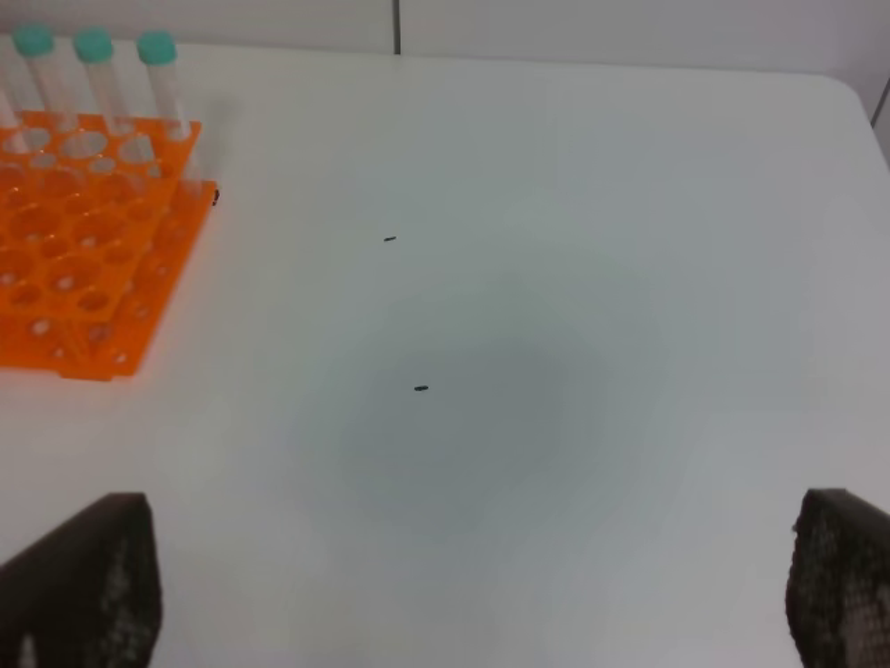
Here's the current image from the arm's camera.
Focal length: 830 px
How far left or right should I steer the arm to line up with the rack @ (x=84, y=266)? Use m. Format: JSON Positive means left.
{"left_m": 0.196}
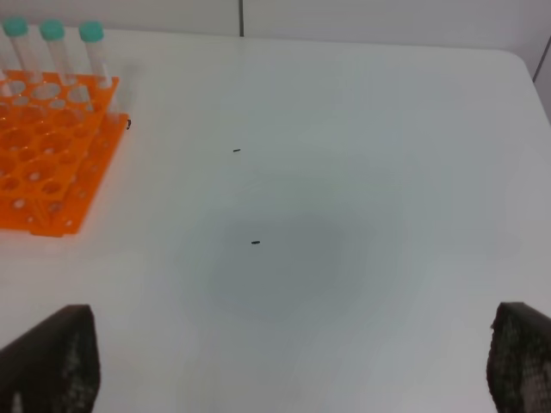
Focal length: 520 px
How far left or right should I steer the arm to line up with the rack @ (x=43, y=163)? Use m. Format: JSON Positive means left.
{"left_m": 0.204}
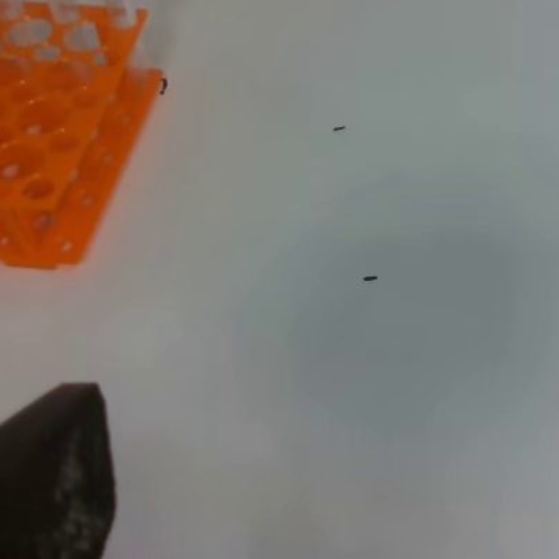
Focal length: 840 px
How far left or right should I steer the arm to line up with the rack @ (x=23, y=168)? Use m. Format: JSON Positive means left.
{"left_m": 0.202}
